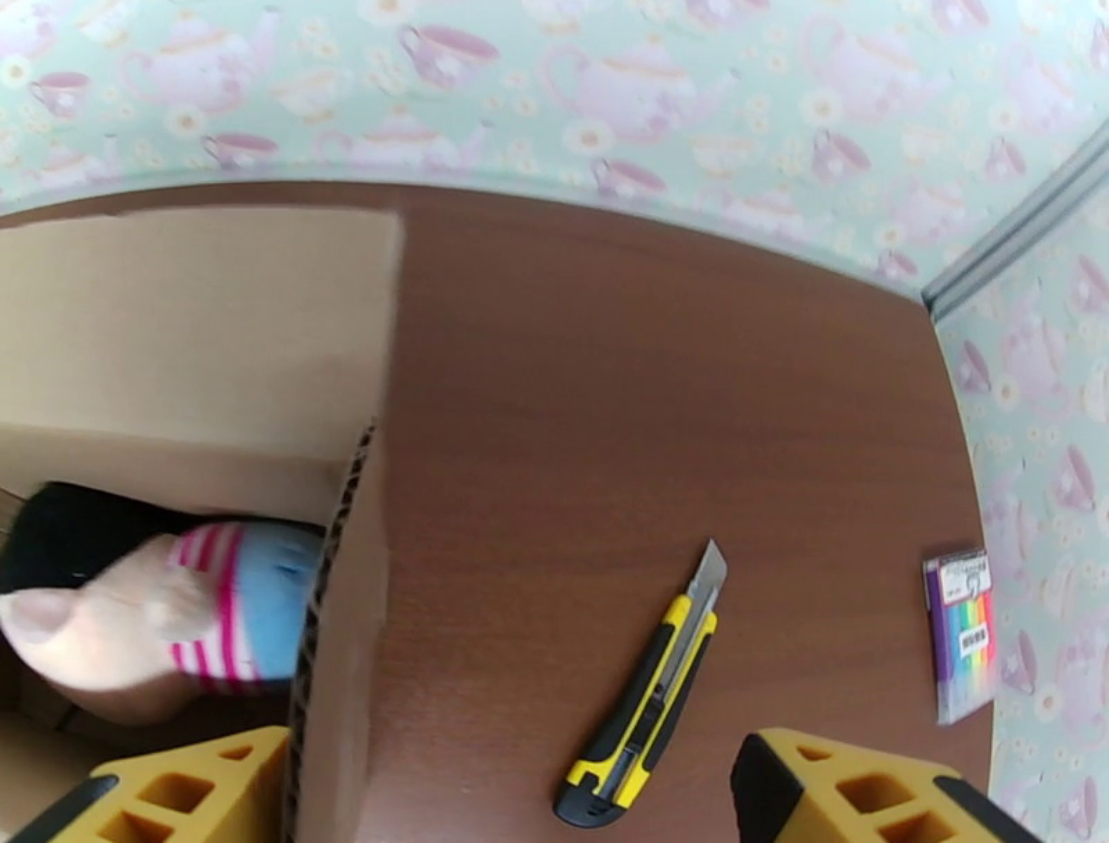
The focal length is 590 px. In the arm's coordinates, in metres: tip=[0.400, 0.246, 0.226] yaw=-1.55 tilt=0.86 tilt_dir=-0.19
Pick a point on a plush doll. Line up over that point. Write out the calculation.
Plush doll: pixel (144, 607)
Spot straight below the gripper: (445, 698)
Offset right in the picture ≈ -0.125 m
Offset up in the picture ≈ 0.026 m
Picture right, in the arm's axes = (cos(yaw), sin(yaw)) = (cos(-1.55), sin(-1.55)) = (0.021, -1.000)
Picture up, in the arm's axes = (-sin(yaw), cos(yaw)) = (1.000, 0.021)
Move = offset right × picture right + offset up × picture up = -0.125 × (0.021, -1.000) + 0.026 × (1.000, 0.021) = (0.023, 0.126) m
New position = tip + move = (0.400, 0.246) + (0.023, 0.126) = (0.423, 0.372) m
Distance to move = √(0.023² + 0.126²) = 0.128 m
Lined up already (within 0.02 m)? 0.128 ≥ 0.02, so no
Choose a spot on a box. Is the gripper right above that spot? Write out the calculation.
Box: pixel (194, 358)
Spot straight below the gripper: (445, 698)
Offset right in the picture ≈ -0.091 m
Offset up in the picture ≈ 0.092 m
Picture right, in the arm's axes = (cos(yaw), sin(yaw)) = (cos(-1.55), sin(-1.55)) = (0.021, -1.000)
Picture up, in the arm's axes = (-sin(yaw), cos(yaw)) = (1.000, 0.021)
Move = offset right × picture right + offset up × picture up = -0.091 × (0.021, -1.000) + 0.092 × (1.000, 0.021) = (0.090, 0.093) m
New position = tip + move = (0.400, 0.246) + (0.090, 0.093) = (0.490, 0.339) m
Distance to move = √(0.090² + 0.093²) = 0.129 m
Lined up (within 0.02 m)? 0.129 ≥ 0.02, so no
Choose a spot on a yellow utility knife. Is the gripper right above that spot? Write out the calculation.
Yellow utility knife: pixel (610, 774)
Spot straight below the gripper: (445, 698)
Offset right in the picture ≈ 0.086 m
Offset up in the picture ≈ -0.043 m
Picture right, in the arm's axes = (cos(yaw), sin(yaw)) = (cos(-1.55), sin(-1.55)) = (0.021, -1.000)
Picture up, in the arm's axes = (-sin(yaw), cos(yaw)) = (1.000, 0.021)
Move = offset right × picture right + offset up × picture up = 0.086 × (0.021, -1.000) + (-0.043) × (1.000, 0.021) = (-0.041, -0.087) m
New position = tip + move = (0.400, 0.246) + (-0.041, -0.087) = (0.359, 0.159) m
Distance to move = √((-0.041)² + (-0.087)²) = 0.096 m
Lined up (within 0.02 m)? 0.096 ≥ 0.02, so no
